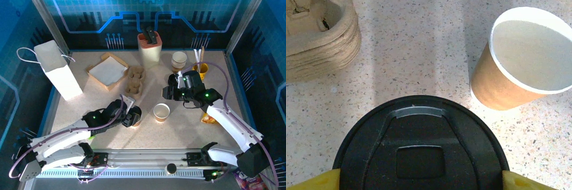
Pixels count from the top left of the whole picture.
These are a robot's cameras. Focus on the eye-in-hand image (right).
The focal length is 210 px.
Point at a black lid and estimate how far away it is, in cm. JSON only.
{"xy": [420, 162], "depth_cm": 9.2}
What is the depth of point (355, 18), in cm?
18.6
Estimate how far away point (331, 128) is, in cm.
23.1
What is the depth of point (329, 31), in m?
0.170
